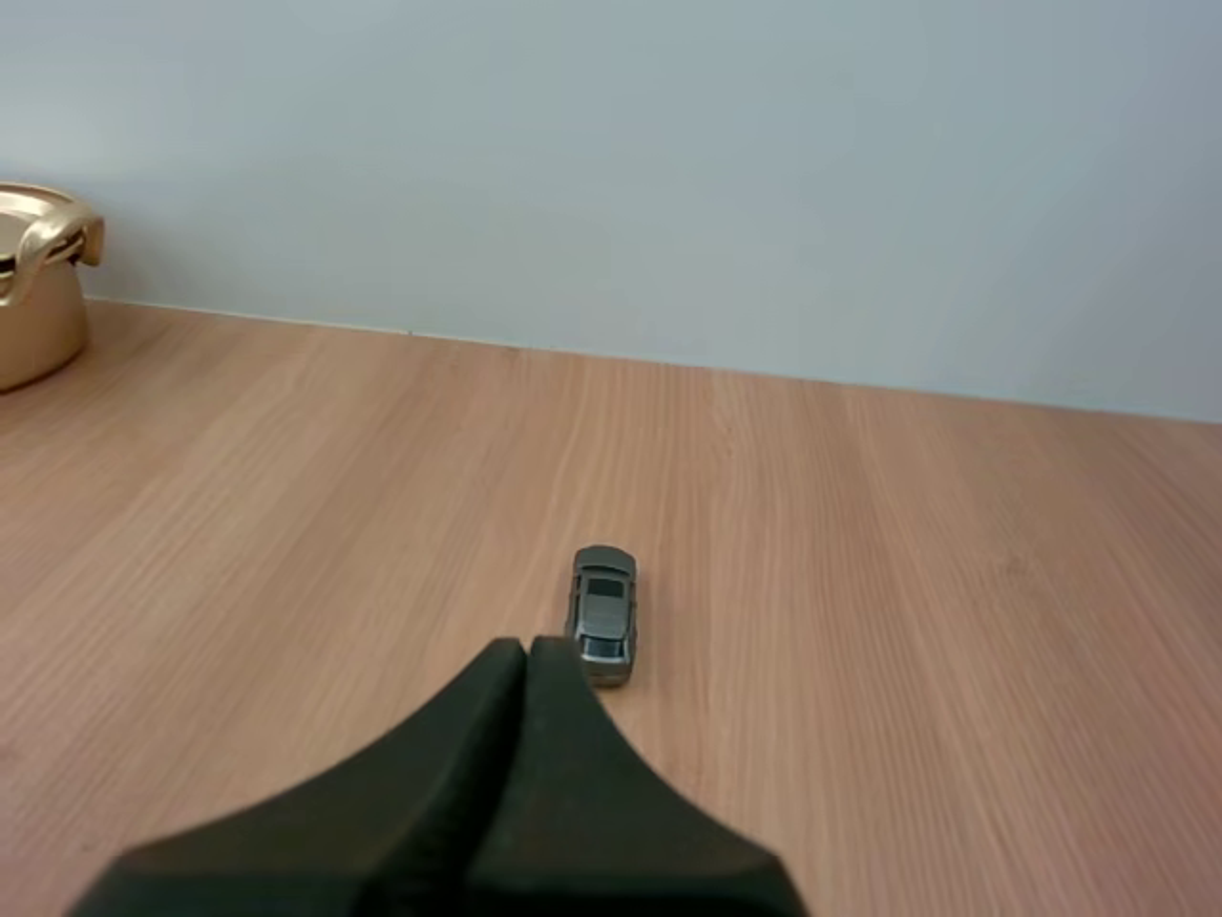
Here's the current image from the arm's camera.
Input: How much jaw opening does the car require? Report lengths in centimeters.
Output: It measures about 2.5 cm.
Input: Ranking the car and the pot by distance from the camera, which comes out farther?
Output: The pot.
